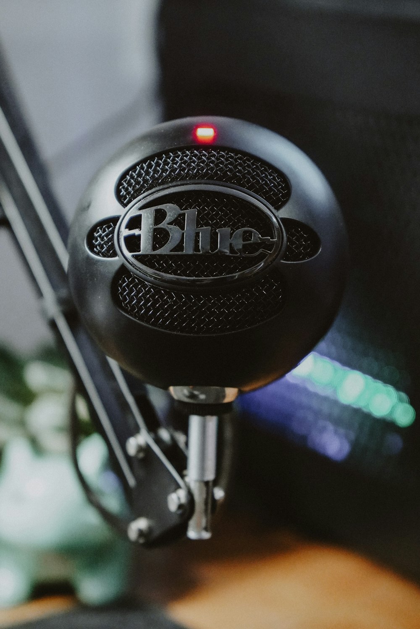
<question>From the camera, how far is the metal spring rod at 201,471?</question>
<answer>0.393 m</answer>
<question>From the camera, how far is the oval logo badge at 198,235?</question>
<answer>0.339 m</answer>
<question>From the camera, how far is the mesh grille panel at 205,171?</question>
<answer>0.348 m</answer>
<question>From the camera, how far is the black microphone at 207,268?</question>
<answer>0.342 m</answer>
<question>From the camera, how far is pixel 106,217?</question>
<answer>0.354 m</answer>
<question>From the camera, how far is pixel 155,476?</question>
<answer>0.426 m</answer>
